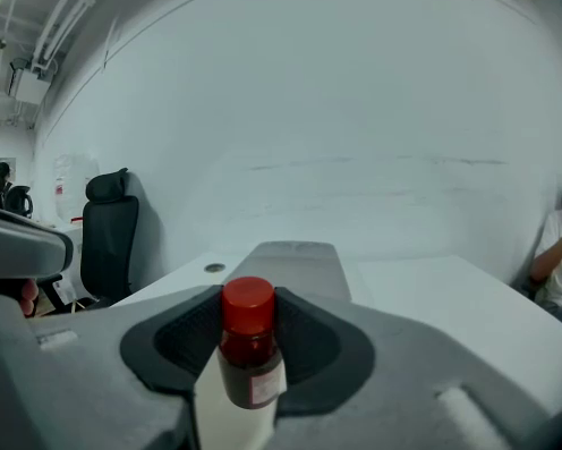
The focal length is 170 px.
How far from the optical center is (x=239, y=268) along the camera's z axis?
1.102 ft

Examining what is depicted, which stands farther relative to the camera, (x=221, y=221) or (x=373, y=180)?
(x=221, y=221)

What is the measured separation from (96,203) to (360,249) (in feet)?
4.099

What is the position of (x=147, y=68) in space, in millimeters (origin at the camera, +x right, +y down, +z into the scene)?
(-682, -821, 502)

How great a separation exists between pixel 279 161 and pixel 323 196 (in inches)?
7.14

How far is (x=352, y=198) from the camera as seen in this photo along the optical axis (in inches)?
20.63

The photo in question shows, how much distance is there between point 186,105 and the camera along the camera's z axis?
20.79 inches

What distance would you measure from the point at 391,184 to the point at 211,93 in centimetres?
72.1

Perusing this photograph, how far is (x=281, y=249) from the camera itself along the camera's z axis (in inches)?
17.08

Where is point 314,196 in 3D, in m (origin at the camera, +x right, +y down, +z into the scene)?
(0.107, -0.088, 0.541)

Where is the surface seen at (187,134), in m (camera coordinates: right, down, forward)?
(-0.368, -0.359, 0.555)

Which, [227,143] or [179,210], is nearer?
[227,143]

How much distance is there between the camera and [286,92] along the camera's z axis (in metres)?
0.475

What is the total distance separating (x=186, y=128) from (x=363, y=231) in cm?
75.9

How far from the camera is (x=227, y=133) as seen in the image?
0.534 metres

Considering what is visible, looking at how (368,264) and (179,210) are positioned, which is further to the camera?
(179,210)

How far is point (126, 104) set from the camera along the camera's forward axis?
566 millimetres

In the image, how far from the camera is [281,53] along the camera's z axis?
1.439 feet

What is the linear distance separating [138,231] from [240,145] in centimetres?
69.4

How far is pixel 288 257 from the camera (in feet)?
1.274

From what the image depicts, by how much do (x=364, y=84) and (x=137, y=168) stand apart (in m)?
1.027

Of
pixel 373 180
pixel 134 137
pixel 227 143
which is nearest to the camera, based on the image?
pixel 373 180

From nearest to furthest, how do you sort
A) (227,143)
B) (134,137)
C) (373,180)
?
1. (373,180)
2. (227,143)
3. (134,137)
